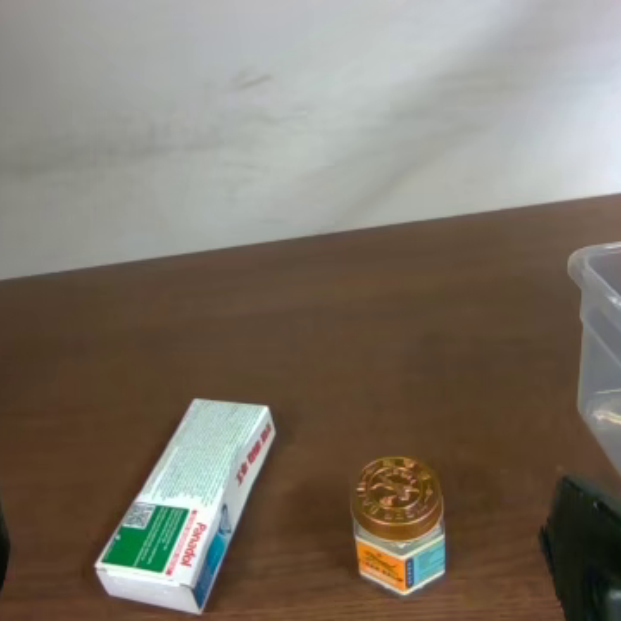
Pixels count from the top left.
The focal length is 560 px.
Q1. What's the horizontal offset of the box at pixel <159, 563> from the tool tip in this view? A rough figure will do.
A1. Left by 5 centimetres.

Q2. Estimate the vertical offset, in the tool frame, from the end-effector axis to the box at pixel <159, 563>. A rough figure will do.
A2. Down by 14 centimetres.

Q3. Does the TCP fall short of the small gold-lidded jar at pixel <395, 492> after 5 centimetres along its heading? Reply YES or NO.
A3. YES.

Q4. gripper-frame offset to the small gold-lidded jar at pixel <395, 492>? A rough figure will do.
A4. Right by 5 centimetres, down by 10 centimetres, forward by 11 centimetres.

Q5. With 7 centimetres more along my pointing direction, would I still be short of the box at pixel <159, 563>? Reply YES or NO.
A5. YES.

